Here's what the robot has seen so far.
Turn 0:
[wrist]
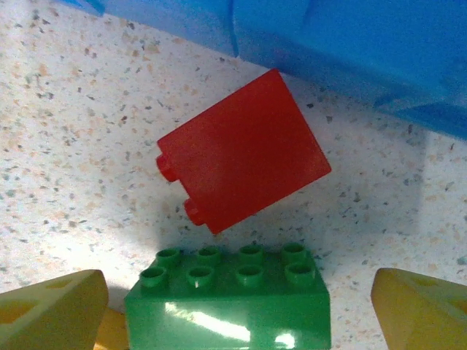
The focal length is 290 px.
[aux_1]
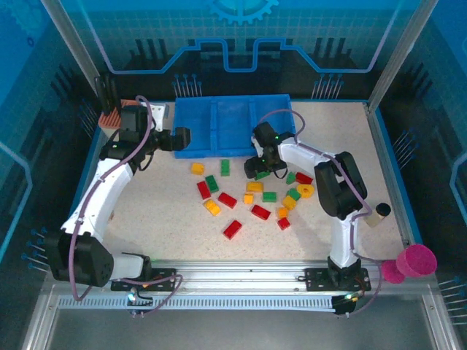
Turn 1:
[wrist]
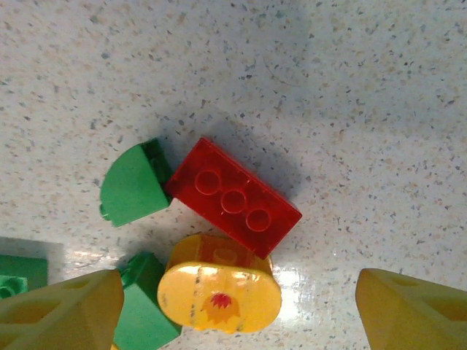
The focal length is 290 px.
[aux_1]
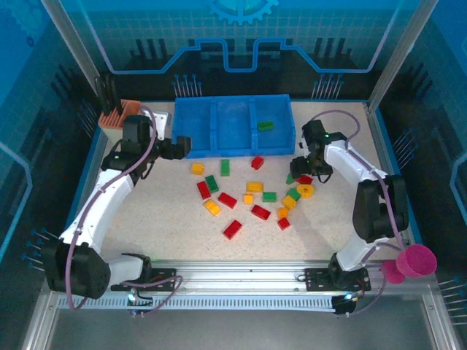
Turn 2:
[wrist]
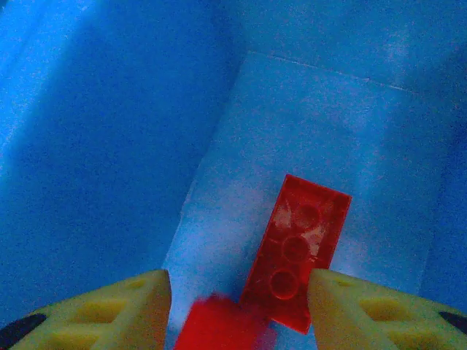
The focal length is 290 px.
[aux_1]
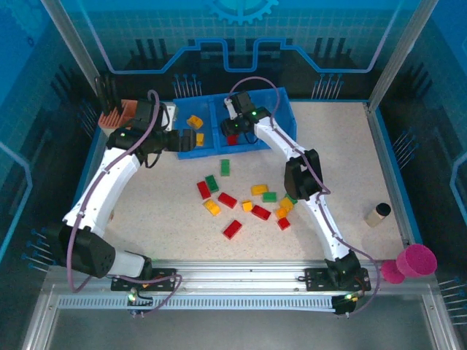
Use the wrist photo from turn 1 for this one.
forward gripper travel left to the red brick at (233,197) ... 6 cm
